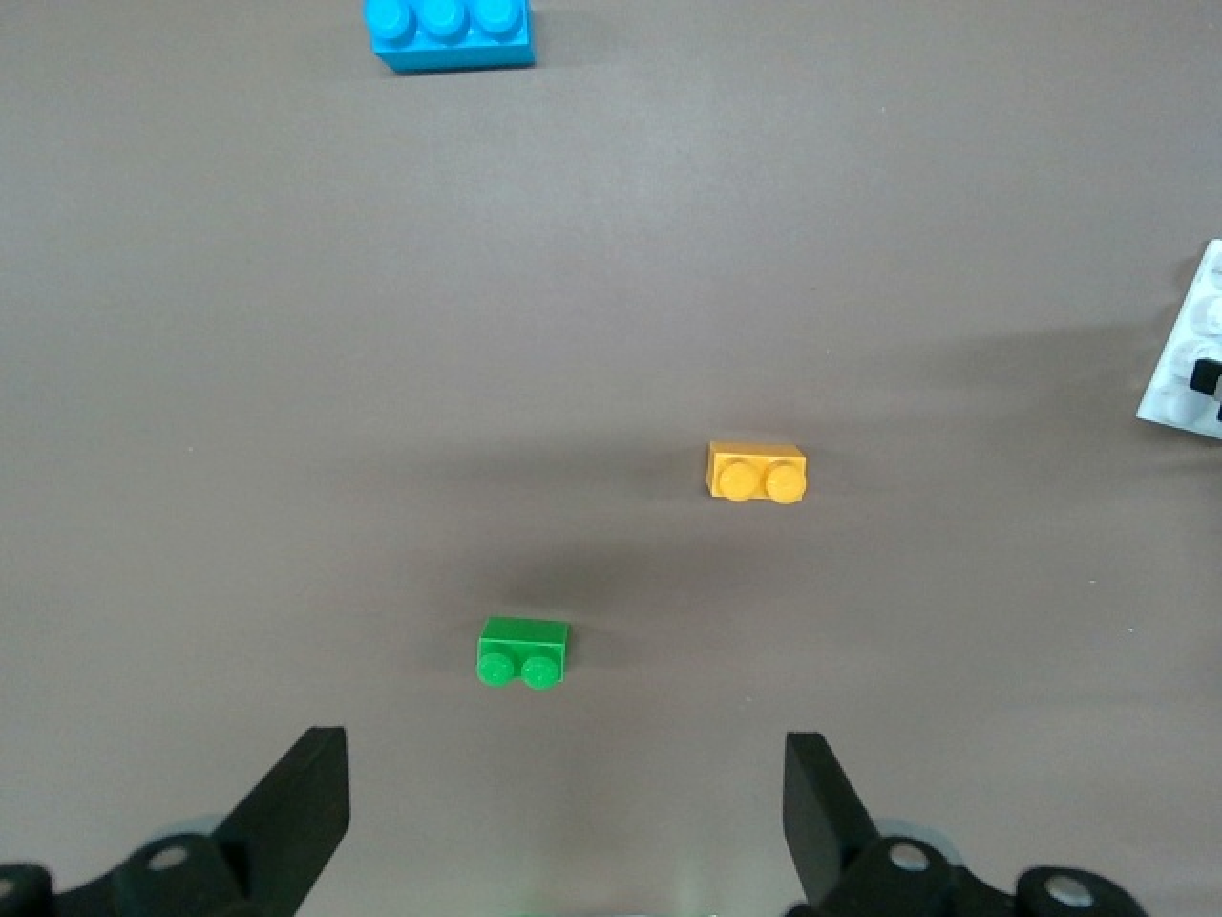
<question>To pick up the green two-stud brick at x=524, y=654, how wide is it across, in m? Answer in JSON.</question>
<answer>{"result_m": 0.064}</answer>
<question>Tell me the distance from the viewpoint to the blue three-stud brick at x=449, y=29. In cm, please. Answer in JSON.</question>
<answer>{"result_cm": 42.5}</answer>
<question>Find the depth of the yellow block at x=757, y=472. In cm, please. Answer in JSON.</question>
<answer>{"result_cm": 49.4}</answer>
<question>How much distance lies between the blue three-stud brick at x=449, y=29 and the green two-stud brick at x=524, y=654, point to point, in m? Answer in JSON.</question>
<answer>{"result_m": 0.403}</answer>
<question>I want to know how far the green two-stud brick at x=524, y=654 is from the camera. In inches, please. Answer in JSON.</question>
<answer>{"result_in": 20.9}</answer>
